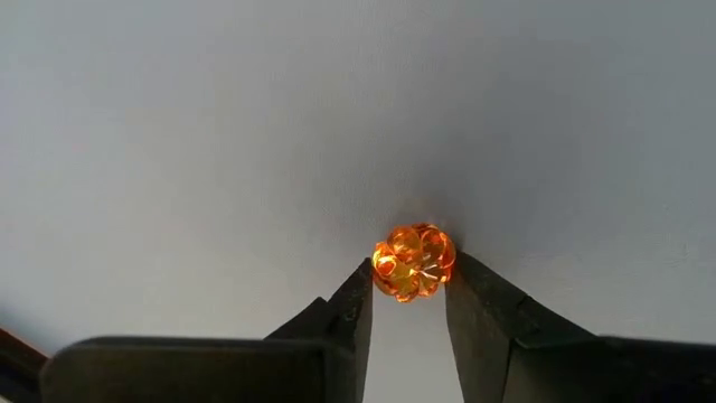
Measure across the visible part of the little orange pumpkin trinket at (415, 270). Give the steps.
Actual span ≈ 2.1 cm
Edges: (408, 225), (420, 296)
Apparent span = sqrt((420 - 408)^2 + (296 - 225)^2) = 72 px
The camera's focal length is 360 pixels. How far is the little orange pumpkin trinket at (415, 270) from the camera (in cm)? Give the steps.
Depth = focal length * actual span / apparent span = 360 * 2.1 / 72 = 10.5 cm
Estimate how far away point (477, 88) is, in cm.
9.1
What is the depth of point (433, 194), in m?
0.103
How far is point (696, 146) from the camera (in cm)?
8.5
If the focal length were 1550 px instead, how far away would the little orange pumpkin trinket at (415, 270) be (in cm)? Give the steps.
Depth = focal length * actual span / apparent span = 1550 * 2.1 / 72 = 45.2 cm
